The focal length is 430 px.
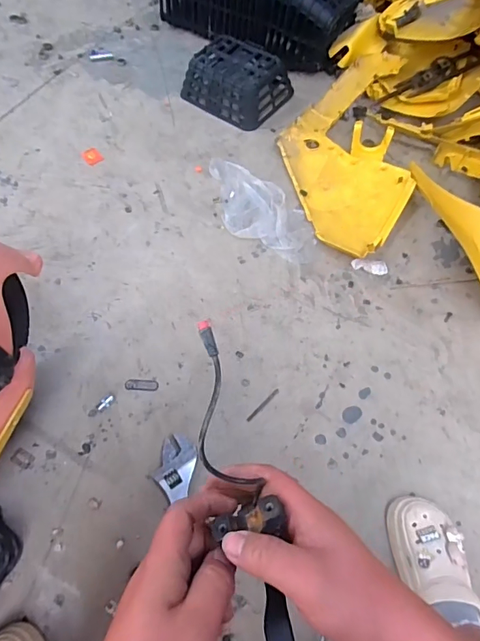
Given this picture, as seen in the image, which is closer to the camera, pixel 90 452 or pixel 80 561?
pixel 80 561

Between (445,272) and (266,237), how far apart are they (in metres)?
0.461

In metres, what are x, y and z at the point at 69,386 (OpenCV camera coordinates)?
(-0.363, 0.141, 0.912)

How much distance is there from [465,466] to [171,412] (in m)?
0.597

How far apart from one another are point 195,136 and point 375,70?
0.665 metres

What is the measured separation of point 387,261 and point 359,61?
80.7cm

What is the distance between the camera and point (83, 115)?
1.392 meters

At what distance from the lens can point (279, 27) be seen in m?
1.417

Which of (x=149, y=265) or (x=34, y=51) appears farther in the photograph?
(x=34, y=51)

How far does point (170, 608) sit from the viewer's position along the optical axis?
0.822ft

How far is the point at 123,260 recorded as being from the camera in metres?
1.097

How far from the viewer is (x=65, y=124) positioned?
135.8cm

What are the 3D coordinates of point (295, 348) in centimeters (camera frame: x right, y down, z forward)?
(12.5, 6.3, 97.1)

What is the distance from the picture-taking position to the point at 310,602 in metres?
0.248

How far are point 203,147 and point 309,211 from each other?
0.406 m

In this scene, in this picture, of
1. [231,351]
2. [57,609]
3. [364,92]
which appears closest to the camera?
[57,609]

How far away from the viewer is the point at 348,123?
1377 mm

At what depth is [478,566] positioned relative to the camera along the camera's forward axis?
75.4 cm

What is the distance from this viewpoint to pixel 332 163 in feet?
4.104

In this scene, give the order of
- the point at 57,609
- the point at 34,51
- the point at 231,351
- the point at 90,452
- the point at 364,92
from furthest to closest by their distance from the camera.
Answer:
the point at 34,51
the point at 364,92
the point at 231,351
the point at 90,452
the point at 57,609

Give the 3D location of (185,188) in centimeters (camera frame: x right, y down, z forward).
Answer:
(-15.5, -37.4, 122.0)

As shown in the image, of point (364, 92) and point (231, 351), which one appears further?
point (364, 92)

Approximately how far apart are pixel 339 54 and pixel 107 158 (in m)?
0.868
